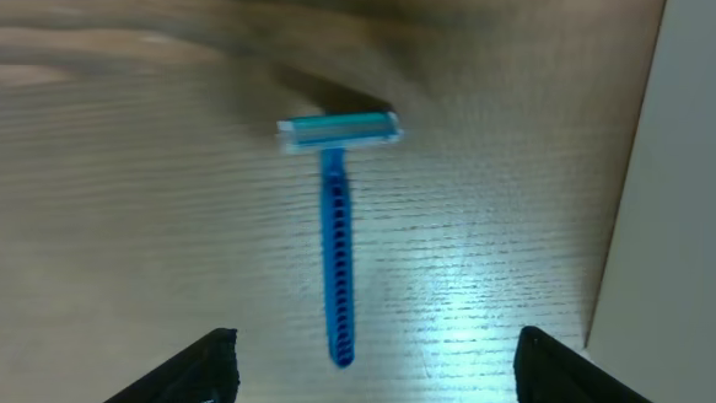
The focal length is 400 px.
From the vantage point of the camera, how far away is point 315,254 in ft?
0.56

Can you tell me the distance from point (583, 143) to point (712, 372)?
0.09 m

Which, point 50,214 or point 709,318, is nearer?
point 709,318

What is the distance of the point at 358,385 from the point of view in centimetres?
19.7

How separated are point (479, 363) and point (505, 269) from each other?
0.05 m

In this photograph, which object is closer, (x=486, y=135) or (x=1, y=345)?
(x=486, y=135)

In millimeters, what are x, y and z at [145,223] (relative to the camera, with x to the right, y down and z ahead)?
(-88, 9, 167)

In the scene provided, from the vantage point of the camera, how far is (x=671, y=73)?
13.7 cm

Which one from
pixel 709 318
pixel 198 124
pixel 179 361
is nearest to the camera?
pixel 179 361

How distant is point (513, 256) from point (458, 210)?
0.03 metres

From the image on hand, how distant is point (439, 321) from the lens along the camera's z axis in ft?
0.60

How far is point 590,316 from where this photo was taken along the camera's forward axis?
0.18 metres

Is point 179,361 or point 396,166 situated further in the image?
point 396,166

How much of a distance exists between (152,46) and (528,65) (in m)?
0.14

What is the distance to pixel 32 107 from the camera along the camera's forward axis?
15.1 cm

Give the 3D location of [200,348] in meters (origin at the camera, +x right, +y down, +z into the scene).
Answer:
(-0.032, 0.030, 0.082)

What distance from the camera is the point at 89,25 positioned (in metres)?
0.14

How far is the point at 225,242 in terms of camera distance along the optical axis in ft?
0.56

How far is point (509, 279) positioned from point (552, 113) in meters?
0.07

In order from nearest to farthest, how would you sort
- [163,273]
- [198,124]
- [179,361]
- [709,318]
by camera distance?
[179,361] → [709,318] → [198,124] → [163,273]

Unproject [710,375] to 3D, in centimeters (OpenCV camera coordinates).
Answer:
(10.6, 5.2, 11.5)

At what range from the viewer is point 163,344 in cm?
18.9

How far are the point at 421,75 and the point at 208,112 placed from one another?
0.265 feet
